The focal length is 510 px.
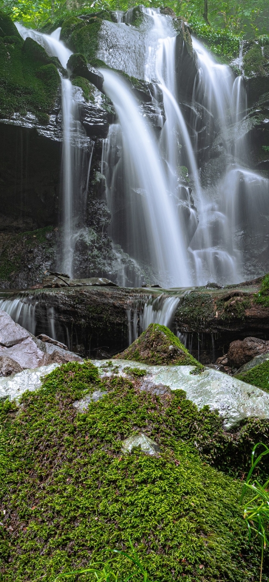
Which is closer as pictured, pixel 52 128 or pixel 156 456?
pixel 156 456

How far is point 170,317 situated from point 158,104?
7.37 meters

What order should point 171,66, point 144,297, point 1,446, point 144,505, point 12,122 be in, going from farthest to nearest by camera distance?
point 171,66
point 12,122
point 144,297
point 1,446
point 144,505

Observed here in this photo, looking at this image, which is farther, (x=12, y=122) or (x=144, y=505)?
(x=12, y=122)

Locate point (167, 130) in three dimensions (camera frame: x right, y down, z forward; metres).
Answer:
(0.81, -3.88, 12.51)

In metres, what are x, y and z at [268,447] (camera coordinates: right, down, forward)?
(0.58, 0.68, 2.12)

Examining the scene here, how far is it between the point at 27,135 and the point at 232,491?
964 centimetres

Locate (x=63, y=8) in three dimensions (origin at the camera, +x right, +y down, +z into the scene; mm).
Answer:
(-2105, -8476, 15851)

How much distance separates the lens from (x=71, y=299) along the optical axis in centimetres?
731

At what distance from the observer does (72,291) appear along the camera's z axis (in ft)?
24.2

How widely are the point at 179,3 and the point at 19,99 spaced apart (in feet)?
33.9

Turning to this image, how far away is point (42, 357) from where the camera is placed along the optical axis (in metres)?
5.16

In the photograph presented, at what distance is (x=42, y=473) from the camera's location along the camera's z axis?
2001 mm

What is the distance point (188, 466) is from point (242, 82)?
44.7 ft

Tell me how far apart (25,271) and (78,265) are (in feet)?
3.84

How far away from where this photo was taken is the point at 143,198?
38.4ft

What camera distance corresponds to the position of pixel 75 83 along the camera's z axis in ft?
36.6

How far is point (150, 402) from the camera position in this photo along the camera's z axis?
88.4 inches

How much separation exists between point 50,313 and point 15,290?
134cm

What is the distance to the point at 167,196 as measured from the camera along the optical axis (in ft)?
39.4

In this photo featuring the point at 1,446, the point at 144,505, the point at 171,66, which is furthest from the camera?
the point at 171,66

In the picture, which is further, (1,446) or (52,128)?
(52,128)

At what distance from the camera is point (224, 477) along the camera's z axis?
2004 millimetres
